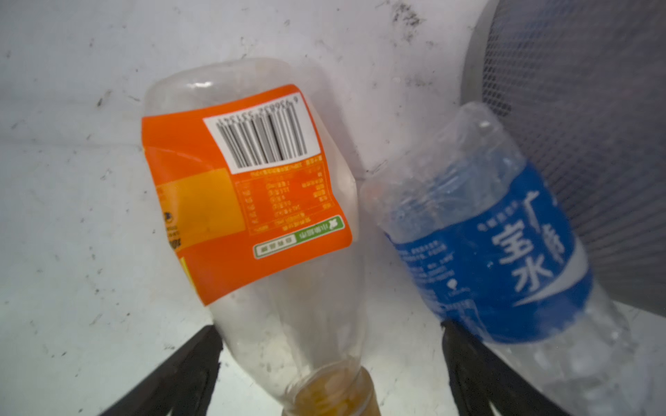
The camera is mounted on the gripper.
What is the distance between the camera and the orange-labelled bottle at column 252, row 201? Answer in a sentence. I'd estimate 9.1 cm.
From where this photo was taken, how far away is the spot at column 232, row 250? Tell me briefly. Approximately 8.9 cm.
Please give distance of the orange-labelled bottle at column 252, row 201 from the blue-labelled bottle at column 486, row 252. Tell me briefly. Roughly 8.3 cm in a straight line.
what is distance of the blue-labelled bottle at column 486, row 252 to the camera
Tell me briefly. Roughly 7.5 cm from the viewpoint.
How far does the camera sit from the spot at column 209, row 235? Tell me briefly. Around 8.9 cm.
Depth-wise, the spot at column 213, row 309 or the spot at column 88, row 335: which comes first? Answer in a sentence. The spot at column 213, row 309 is closest.
